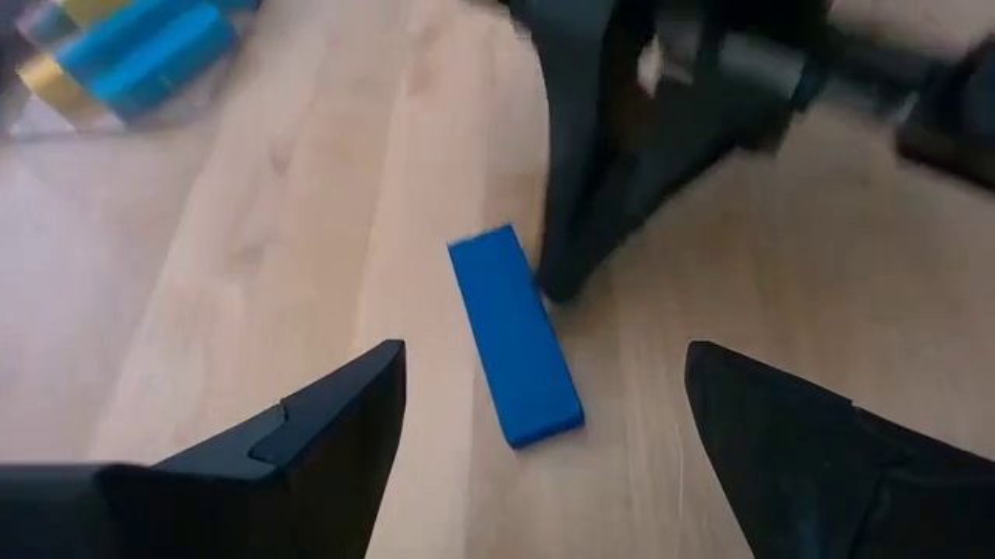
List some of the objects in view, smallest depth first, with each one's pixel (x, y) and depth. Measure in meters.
- blue rectangular block: [532, 390], 0.148 m
- blue rectangular block: [187, 45], 0.263 m
- yellow block: [42, 75], 0.267 m

